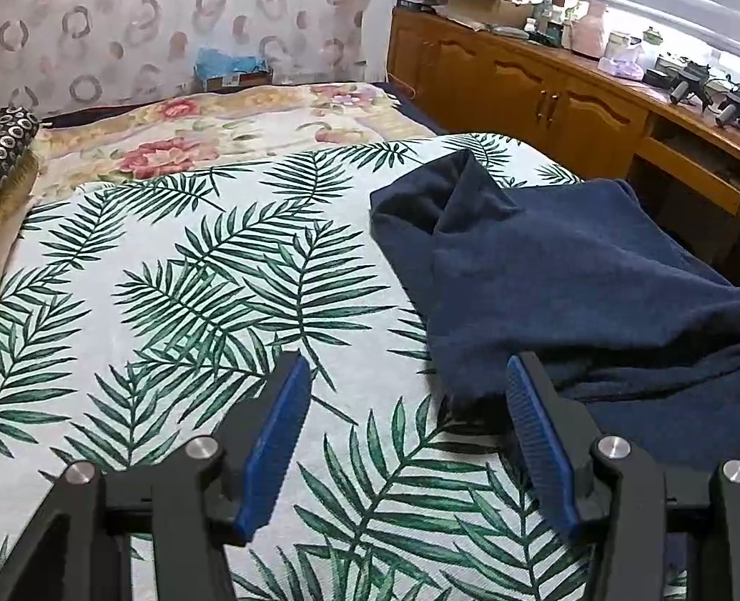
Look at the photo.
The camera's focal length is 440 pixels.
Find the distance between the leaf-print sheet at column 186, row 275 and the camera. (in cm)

27.7

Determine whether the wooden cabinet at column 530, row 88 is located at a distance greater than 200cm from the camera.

No.

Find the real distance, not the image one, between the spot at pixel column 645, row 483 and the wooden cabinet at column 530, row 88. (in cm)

164.6

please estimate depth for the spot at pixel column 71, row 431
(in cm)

18.3

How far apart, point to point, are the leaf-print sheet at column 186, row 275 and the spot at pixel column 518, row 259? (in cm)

21.6

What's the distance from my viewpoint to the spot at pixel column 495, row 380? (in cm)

20.4

